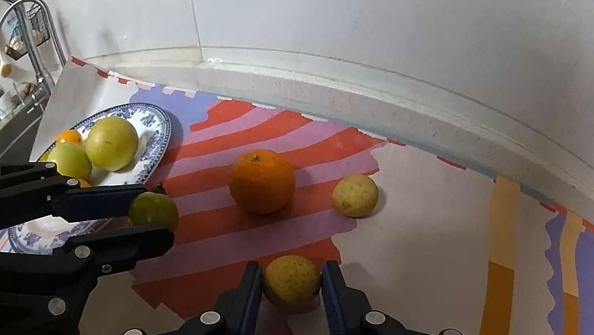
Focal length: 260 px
Is the small yellow fruit @ <355, 195> the wrong answer to 'which is more to the left in this image, the small yellow fruit @ <355, 195> or the orange @ <262, 178>?' yes
If the image is cropped to the columns between its right edge and the small yellow fruit @ <355, 195>'s center, is the orange @ <262, 178>'s center inside the crop? no
